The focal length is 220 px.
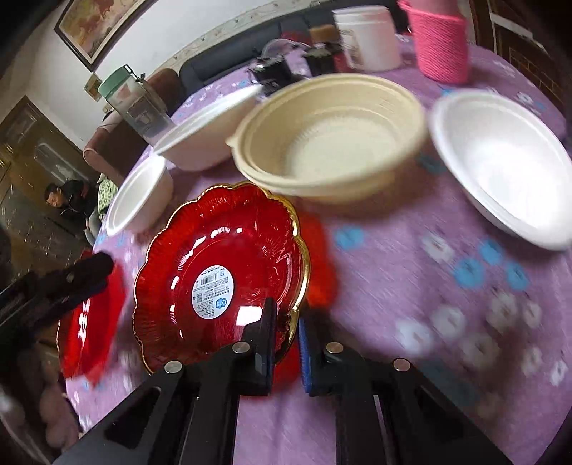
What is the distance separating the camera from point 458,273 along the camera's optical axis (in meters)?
0.099

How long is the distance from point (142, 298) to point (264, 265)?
0.386 feet

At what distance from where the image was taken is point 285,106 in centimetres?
17.7

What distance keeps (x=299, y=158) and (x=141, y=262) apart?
0.705 feet

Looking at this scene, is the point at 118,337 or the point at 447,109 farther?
the point at 118,337

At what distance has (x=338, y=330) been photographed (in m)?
0.117

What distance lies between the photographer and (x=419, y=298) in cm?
10.5

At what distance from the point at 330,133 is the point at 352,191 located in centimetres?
10.7

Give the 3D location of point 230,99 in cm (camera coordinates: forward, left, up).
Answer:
(23.9, 6.9, 19.6)

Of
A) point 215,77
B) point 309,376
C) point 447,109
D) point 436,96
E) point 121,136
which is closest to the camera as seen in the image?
point 309,376

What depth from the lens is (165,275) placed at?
17.8 cm

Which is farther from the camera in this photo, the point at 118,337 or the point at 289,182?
the point at 118,337

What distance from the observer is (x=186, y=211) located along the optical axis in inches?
7.04

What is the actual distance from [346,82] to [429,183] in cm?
11.7

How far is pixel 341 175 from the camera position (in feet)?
0.336

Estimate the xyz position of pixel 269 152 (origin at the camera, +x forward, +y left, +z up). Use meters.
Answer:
(0.181, 0.012, 0.083)

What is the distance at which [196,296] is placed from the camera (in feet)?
0.541

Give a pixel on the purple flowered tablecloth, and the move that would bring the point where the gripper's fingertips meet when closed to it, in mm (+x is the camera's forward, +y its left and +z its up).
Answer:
[393,279], offset (-13, -64, 17)

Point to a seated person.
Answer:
(68,204)
